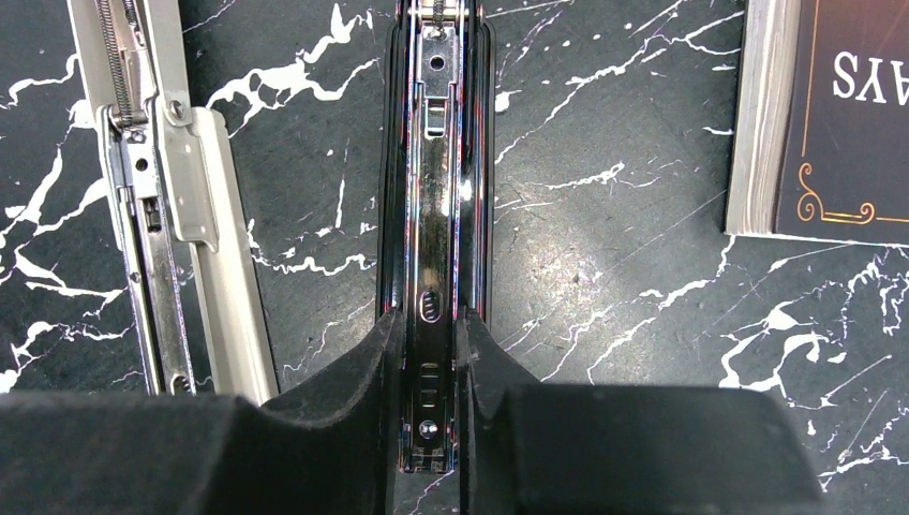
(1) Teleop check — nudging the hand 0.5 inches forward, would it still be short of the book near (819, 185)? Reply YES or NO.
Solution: YES.
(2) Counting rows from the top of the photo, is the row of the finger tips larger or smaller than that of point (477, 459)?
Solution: Smaller.
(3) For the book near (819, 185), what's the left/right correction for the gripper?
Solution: Right: 4.7 inches.
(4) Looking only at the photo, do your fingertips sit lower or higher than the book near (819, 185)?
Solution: Lower.
